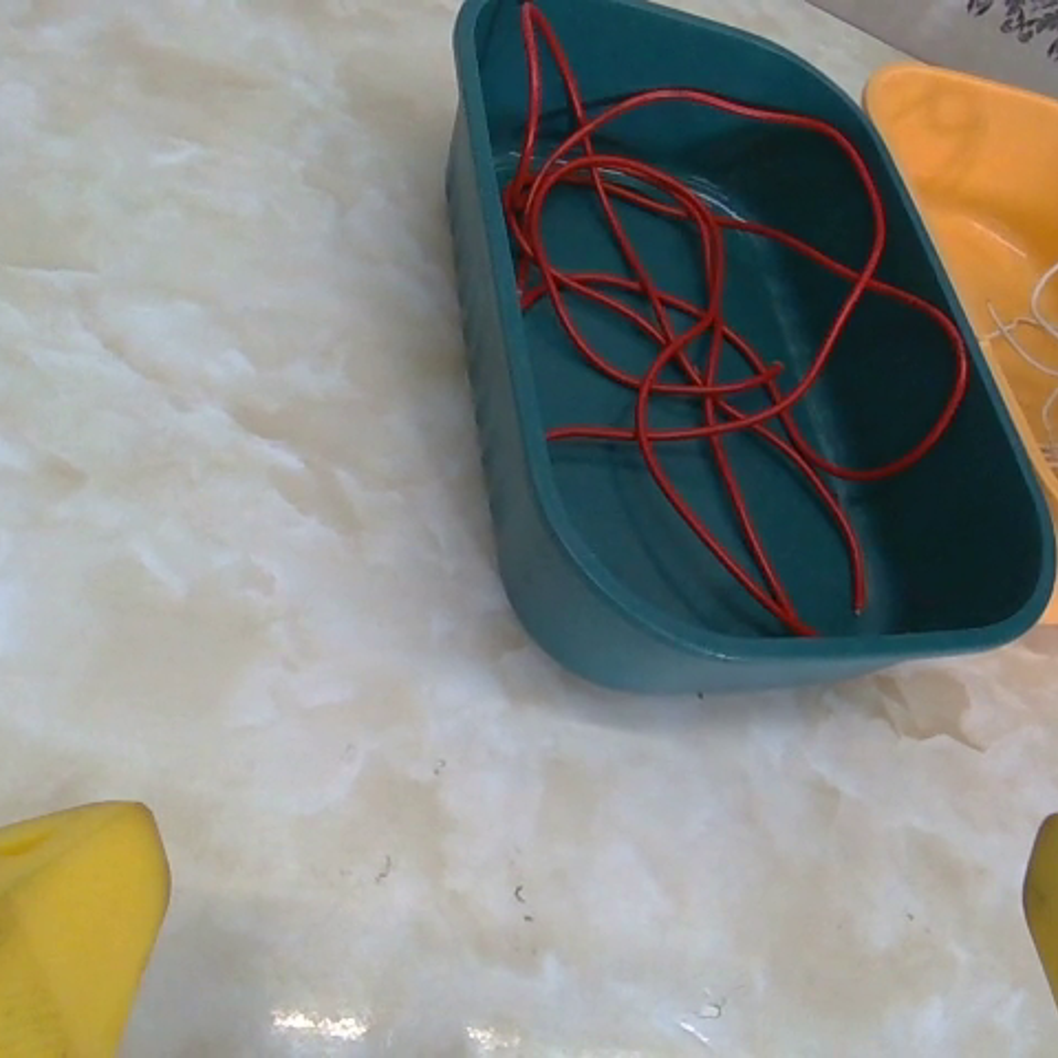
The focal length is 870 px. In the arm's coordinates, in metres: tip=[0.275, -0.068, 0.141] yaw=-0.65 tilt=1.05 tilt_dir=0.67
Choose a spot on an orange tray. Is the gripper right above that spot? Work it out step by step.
Orange tray: at (1017, 181)
Where the gripper would land: (365, 957)
Gap right in the picture ≈ 0.257 m
Gap up in the picture ≈ 0.349 m
Picture right, in the arm's axes = (cos(yaw), sin(yaw)) = (cos(-0.65), sin(-0.65)) = (0.796, -0.605)
Picture up, in the arm's axes = (-sin(yaw), cos(yaw)) = (0.605, 0.796)
Move = gap right · picture right + gap up · picture up = 0.257 · (0.796, -0.605) + 0.349 · (0.605, 0.796) = (0.416, 0.122) m
Target = tip + move = (0.275, -0.068) + (0.416, 0.122) = (0.691, 0.054) m
Length of the move = √(0.416² + 0.122²) = 0.434 m
Lined up (within 0.02 m)? 0.434 ≥ 0.02, so no
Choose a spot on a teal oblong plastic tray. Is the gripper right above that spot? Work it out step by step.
Teal oblong plastic tray: at (616, 589)
Where the gripper would land: (365, 957)
Gap right in the picture ≈ 0.031 m
Gap up in the picture ≈ 0.068 m
Picture right, in the arm's axes = (cos(yaw), sin(yaw)) = (cos(-0.65), sin(-0.65)) = (0.796, -0.605)
Picture up, in the arm's axes = (-sin(yaw), cos(yaw)) = (0.605, 0.796)
Move = gap right · picture right + gap up · picture up = 0.031 · (0.796, -0.605) + 0.068 · (0.605, 0.796) = (0.066, 0.035) m
Target = tip + move = (0.275, -0.068) + (0.066, 0.035) = (0.341, -0.033) m
Length of the move = √(0.066² + 0.035²) = 0.075 m
Lined up (within 0.02 m)? 0.075 ≥ 0.02, so no
